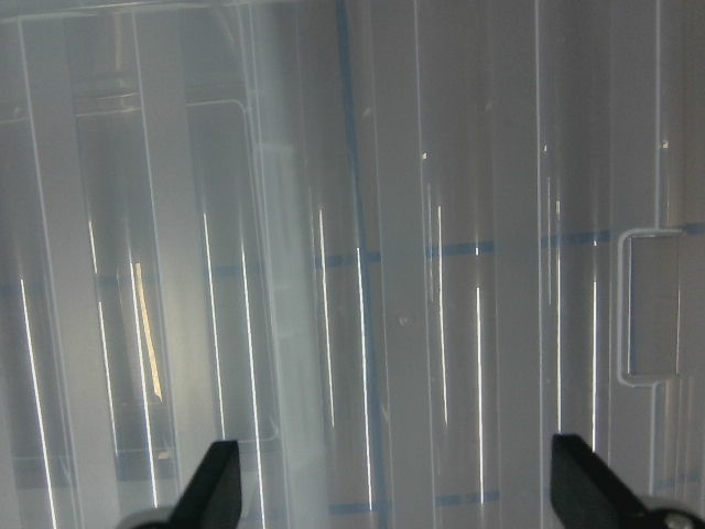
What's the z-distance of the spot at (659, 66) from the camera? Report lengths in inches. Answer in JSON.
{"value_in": 17.4}
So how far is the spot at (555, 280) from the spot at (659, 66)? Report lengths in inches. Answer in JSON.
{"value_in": 8.1}
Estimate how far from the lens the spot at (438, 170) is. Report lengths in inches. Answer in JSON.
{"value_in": 17.8}
